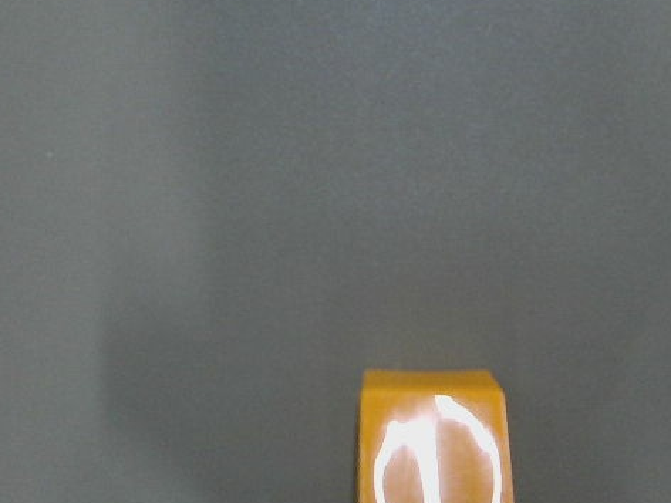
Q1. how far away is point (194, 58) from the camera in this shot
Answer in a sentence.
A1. The estimated depth of point (194, 58) from the camera is 16.0 centimeters.

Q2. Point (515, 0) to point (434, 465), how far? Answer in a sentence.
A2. Point (515, 0) and point (434, 465) are 10.8 centimeters apart.

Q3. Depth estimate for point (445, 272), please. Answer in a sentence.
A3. From the viewpoint of this photo, point (445, 272) is 15.9 centimeters away.

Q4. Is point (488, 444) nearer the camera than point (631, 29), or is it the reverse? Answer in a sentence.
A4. In this photo, of point (488, 444) and point (631, 29), the one closer to the camera is point (488, 444).

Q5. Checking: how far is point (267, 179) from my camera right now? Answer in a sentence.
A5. The camera's distance to point (267, 179) comes out to 16.1 centimeters.

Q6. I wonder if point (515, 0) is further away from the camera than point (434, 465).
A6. Yes

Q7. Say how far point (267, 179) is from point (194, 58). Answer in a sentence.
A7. The Euclidean distance from point (267, 179) to point (194, 58) measures 3.4 centimeters.

